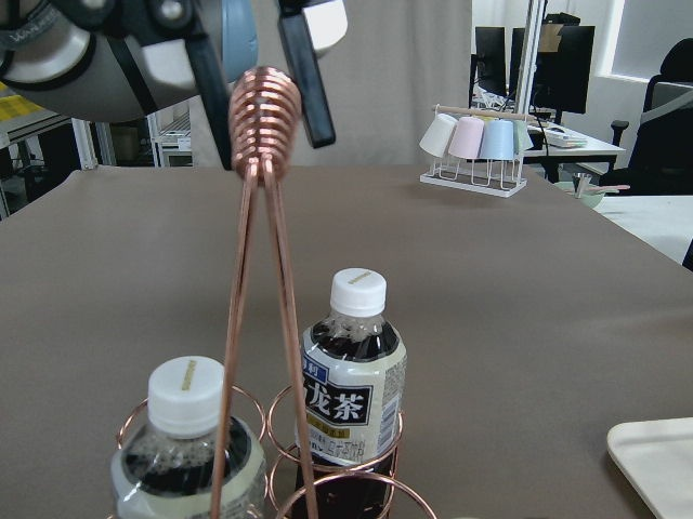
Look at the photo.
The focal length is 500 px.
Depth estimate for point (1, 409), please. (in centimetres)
About 48.9 cm from the camera.
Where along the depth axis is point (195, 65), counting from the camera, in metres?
That's 0.142 m.
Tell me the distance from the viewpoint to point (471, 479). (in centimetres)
Approximately 41.8 cm.
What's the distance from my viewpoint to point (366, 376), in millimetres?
Depth: 268 mm.
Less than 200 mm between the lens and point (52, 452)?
no
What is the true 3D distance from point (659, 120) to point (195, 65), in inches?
About 131.5 in apart.
